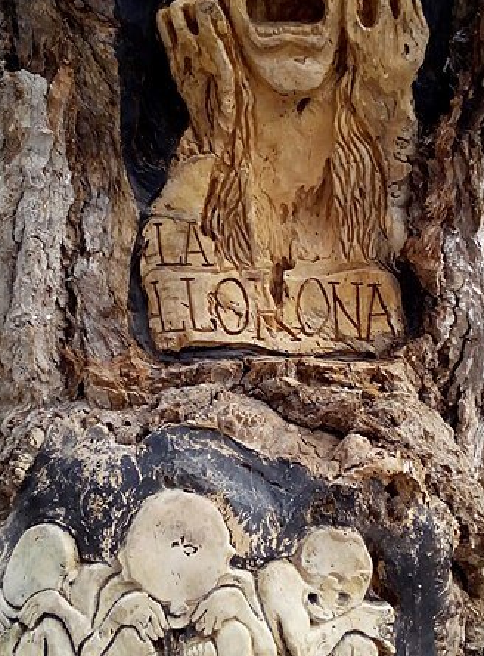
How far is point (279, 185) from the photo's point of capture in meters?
2.30

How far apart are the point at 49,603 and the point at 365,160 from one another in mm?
1359

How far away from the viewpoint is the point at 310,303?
7.17ft

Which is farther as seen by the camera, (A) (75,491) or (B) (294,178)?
(B) (294,178)

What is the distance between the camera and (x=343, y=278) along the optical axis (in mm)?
2196

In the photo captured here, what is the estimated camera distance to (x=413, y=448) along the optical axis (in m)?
1.78

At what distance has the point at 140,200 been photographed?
226 centimetres

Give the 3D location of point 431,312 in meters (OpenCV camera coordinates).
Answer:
(0.48, -0.04, 2.08)

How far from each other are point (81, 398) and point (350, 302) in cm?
74

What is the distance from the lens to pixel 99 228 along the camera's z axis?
6.93 ft

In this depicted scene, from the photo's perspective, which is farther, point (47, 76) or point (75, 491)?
point (47, 76)

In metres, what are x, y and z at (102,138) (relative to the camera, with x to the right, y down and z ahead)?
(-0.37, -0.50, 2.19)

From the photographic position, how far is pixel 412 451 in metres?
1.77

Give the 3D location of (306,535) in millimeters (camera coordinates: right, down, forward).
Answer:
(129, 415, 1656)

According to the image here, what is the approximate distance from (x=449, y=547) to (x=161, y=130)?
1370mm

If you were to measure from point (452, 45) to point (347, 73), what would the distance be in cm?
30

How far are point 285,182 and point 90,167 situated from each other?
0.53 meters

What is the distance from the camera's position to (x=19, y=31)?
6.94ft

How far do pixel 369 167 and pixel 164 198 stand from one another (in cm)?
56

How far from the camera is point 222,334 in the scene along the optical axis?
2131 mm

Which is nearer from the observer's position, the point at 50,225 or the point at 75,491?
the point at 75,491
